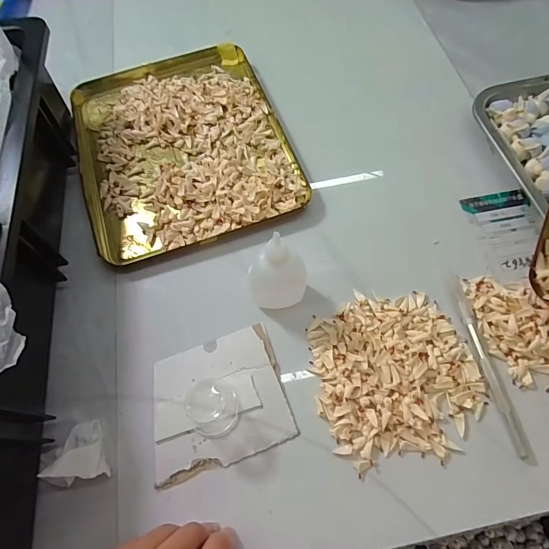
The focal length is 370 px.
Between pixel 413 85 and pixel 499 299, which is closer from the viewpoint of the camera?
pixel 499 299

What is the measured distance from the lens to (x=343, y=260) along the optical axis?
13.15 inches

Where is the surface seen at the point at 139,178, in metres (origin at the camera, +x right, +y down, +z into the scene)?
(-0.134, -0.095, 0.369)

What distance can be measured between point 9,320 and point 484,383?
324 mm

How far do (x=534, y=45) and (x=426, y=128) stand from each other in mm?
163

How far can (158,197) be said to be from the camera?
1.161 feet

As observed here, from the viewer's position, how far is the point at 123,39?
1.609 ft

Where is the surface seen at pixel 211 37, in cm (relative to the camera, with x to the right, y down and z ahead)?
(-8.7, -32.7, 51.4)

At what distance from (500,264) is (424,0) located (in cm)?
38.7

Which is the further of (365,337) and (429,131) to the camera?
(429,131)

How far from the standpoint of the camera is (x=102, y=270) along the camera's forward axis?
325 millimetres

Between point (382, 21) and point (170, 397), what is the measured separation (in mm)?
525

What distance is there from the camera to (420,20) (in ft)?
1.570

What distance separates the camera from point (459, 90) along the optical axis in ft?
1.379

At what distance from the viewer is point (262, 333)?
303 mm

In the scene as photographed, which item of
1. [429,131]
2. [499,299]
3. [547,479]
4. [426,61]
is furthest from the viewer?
[426,61]

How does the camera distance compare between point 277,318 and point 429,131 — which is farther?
point 429,131

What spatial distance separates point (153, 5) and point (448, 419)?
622 millimetres

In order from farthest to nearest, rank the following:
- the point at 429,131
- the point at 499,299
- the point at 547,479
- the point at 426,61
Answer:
the point at 426,61, the point at 429,131, the point at 499,299, the point at 547,479

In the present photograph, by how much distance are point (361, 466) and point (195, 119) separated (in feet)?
1.176

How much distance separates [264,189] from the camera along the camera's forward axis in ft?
1.138

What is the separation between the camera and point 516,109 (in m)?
0.374

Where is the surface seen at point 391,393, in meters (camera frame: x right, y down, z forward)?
(0.088, 0.089, 0.279)
